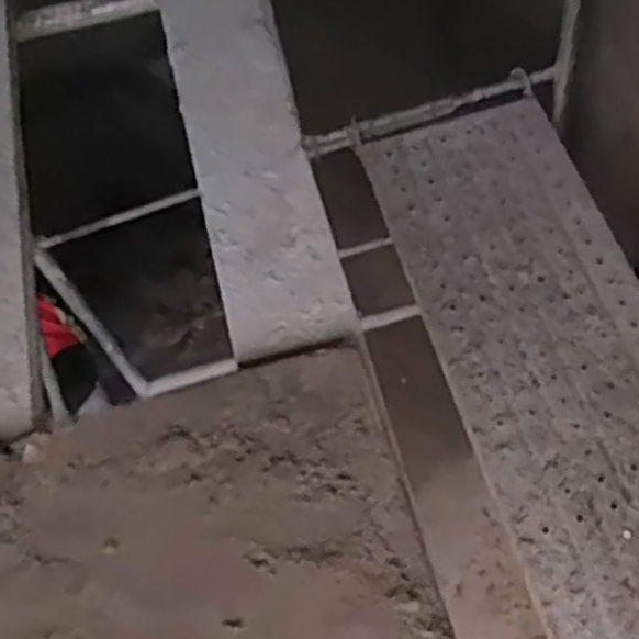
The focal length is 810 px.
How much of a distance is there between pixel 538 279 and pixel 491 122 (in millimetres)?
415

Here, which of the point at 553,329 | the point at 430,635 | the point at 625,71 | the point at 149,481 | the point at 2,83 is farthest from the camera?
the point at 625,71

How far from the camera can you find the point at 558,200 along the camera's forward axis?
1.593 meters

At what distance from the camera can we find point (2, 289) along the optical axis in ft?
3.486

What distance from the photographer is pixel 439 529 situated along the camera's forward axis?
2386 mm

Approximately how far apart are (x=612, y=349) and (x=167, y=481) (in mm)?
873

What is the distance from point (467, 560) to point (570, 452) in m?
1.150

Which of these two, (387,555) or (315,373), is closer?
(387,555)

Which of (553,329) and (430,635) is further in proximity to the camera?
(553,329)

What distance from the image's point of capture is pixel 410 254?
160.0 cm

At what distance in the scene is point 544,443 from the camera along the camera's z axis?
133.7 centimetres

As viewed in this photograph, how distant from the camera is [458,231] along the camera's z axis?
1.576 metres

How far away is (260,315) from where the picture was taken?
100.4 centimetres

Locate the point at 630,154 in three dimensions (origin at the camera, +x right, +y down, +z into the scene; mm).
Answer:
(671, -355, 1678)

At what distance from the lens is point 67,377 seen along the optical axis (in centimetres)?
194.7

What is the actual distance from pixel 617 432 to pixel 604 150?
2.245 feet

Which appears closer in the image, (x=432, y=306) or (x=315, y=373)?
(x=315, y=373)

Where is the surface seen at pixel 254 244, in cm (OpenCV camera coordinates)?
(-7.7, -9.4, 106.0)

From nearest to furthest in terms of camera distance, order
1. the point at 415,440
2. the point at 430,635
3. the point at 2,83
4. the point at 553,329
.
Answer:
the point at 430,635, the point at 2,83, the point at 553,329, the point at 415,440

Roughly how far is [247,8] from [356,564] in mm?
891

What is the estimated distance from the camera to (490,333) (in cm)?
146.1

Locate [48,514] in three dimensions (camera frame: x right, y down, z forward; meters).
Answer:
(-0.270, 0.200, 0.874)

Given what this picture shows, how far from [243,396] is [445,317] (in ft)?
2.290
